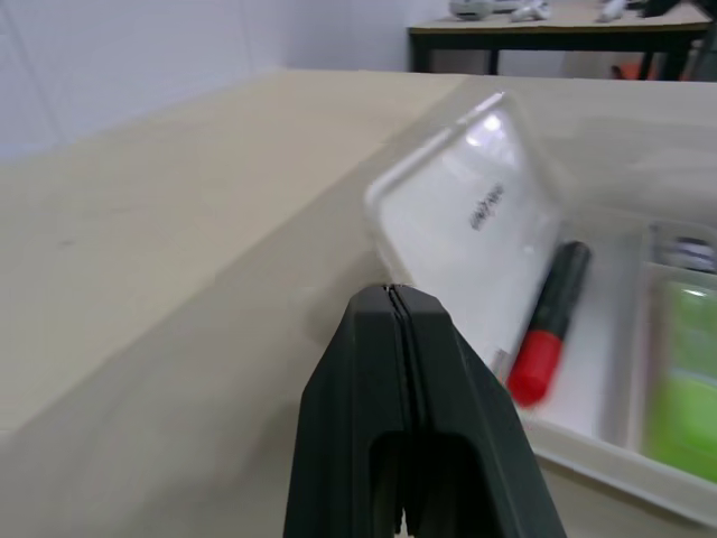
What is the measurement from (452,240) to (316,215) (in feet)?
0.56

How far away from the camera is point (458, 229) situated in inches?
7.77

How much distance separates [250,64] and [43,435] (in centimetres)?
80.0

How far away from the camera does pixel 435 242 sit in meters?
0.18

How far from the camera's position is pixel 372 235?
15.1cm

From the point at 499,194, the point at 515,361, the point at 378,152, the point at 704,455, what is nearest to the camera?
the point at 704,455

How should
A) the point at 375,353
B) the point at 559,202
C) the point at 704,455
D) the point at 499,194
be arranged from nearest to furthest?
the point at 375,353 → the point at 704,455 → the point at 499,194 → the point at 559,202

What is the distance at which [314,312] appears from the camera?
0.792 feet

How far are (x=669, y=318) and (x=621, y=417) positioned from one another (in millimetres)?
66

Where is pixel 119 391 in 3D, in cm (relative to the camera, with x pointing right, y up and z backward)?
(-10.9, -5.5, -20.0)

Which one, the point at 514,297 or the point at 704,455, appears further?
the point at 514,297

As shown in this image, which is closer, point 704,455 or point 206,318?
point 704,455

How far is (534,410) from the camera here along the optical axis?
0.577ft

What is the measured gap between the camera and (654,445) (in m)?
0.15

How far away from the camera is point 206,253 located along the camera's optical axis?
0.994 ft

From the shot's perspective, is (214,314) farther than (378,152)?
No

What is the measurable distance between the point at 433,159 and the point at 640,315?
130 millimetres

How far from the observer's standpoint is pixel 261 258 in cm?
29.4

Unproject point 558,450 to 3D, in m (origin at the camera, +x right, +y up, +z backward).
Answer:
(0.070, -0.062, -0.152)

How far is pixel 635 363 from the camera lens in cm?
19.1

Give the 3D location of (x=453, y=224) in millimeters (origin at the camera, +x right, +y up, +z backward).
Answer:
(42, 21, -195)

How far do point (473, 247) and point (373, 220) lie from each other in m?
0.07

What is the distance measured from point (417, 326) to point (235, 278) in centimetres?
22.1
